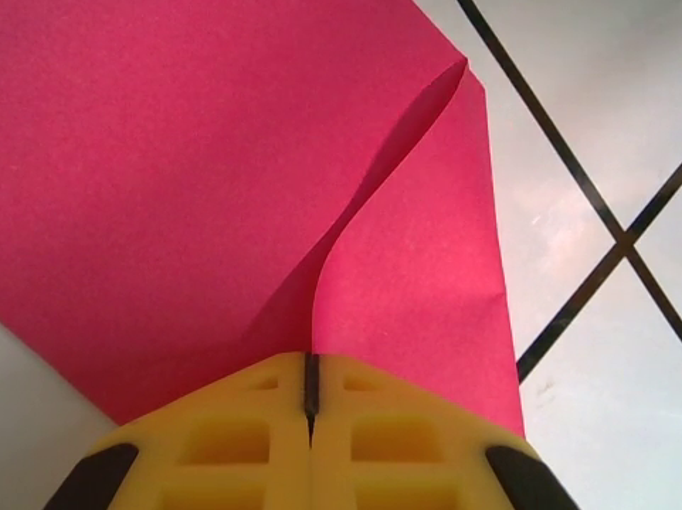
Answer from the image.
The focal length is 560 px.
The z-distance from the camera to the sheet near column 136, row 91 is 94 mm.
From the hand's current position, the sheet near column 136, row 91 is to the left.
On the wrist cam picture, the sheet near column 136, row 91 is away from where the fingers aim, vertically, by 44 mm up.
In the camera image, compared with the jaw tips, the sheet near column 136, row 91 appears higher.
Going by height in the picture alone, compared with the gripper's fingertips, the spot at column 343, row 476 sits lower.
